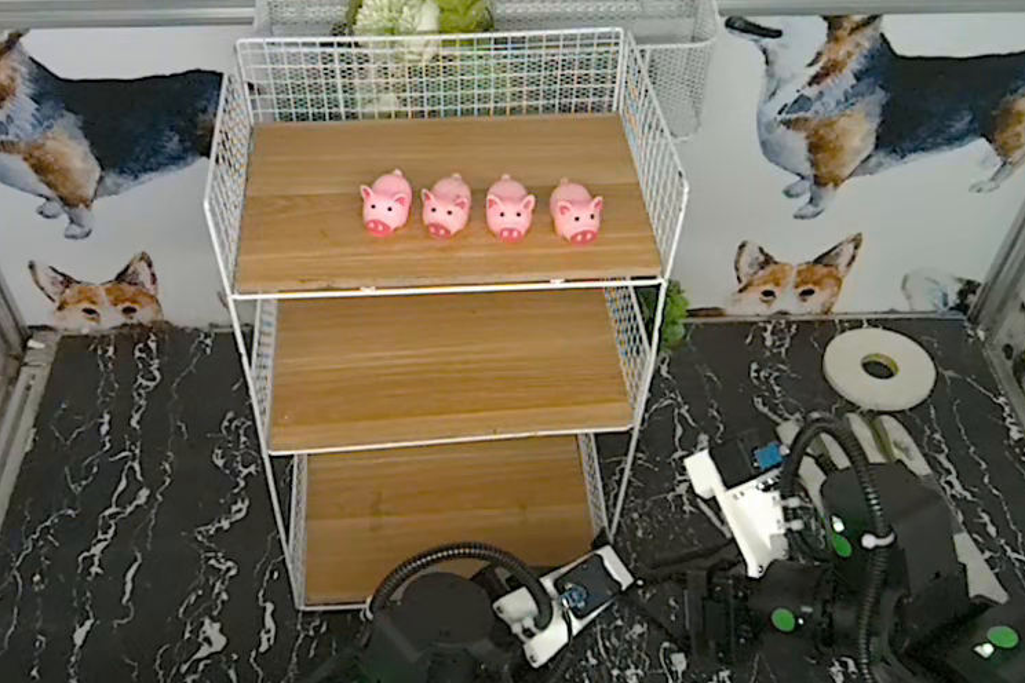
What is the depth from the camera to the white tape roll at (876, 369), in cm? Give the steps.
Edge pixels: (820, 369), (932, 369)
Real size ≈ 12.8 cm
Apparent size = 932 - 820 = 112 px
Focal length ≈ 1030 px
Depth = focal length · real size / apparent size = 1030 · 12.8 / 112 = 117.7 cm
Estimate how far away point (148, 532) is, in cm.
106.0
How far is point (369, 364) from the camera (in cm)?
87.0
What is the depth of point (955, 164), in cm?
111.6
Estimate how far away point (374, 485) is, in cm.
108.0
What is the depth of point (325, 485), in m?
1.08
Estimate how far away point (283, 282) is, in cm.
69.1
